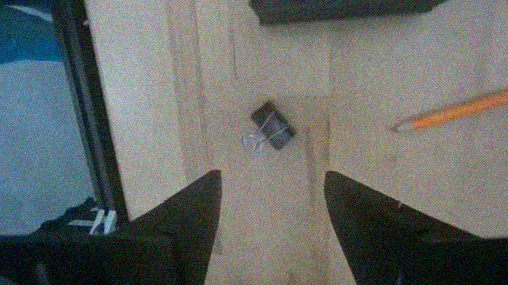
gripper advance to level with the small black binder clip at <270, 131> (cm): 8.1
